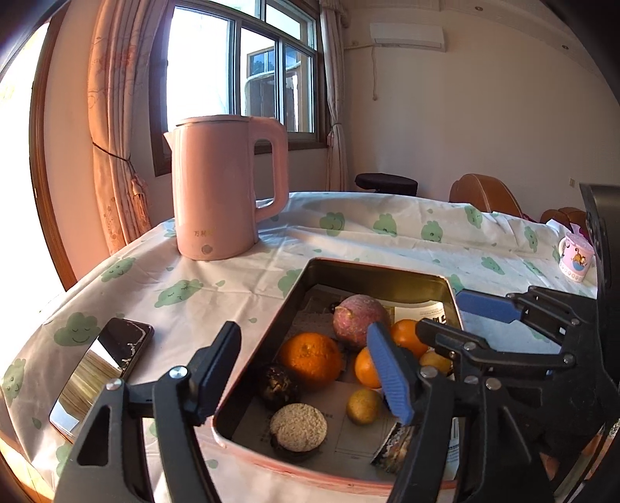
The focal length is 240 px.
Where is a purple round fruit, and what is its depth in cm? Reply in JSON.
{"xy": [360, 321], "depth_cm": 17.2}
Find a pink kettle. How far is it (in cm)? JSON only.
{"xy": [229, 194], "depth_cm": 31.7}
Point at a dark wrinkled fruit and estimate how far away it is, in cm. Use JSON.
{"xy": [278, 381], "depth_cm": 13.3}
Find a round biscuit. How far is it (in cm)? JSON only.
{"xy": [298, 428], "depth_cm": 11.1}
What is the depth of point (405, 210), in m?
0.410
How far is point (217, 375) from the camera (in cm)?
8.2
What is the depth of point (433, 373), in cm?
7.2
